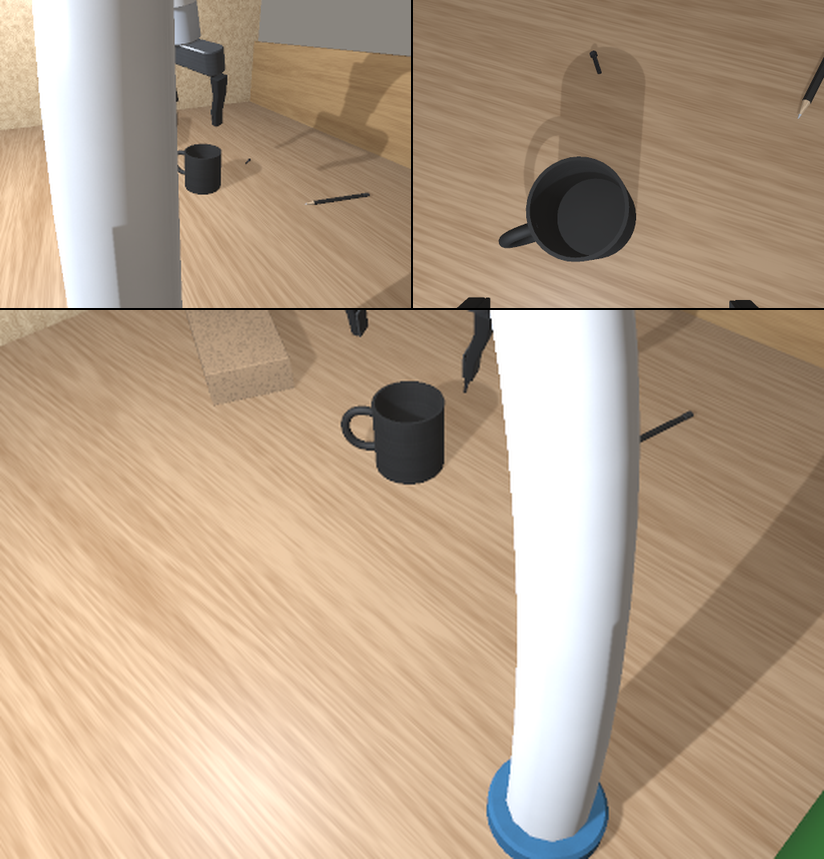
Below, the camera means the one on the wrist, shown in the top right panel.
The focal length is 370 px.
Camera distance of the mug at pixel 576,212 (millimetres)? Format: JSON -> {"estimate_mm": 355}
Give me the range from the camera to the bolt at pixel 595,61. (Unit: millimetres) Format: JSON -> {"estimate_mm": 389}
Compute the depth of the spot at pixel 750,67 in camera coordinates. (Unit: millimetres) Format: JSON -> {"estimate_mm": 375}
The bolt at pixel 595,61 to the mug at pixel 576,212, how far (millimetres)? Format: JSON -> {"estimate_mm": 156}
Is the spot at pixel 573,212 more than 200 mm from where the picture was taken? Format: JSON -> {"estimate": true}
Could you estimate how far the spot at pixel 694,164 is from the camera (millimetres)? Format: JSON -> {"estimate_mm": 358}
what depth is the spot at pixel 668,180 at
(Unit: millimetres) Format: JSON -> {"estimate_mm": 357}
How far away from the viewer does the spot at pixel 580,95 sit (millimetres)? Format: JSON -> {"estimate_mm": 388}
